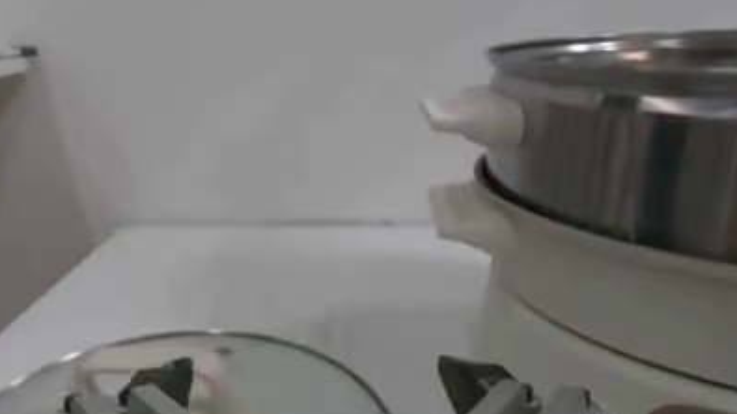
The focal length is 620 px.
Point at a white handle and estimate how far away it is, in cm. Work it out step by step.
Position in the image: (476, 114)
Opposite edges: (426, 116), (523, 116)
Size in pixels = 523 - 426 = 97 px
True size ~ 5.0 cm
Depth = focal length * true size / size in pixels = 620 * 5.0 / 97 = 32.0 cm
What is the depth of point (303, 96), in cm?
70.3
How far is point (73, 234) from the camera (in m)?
0.79
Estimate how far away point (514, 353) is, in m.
0.35
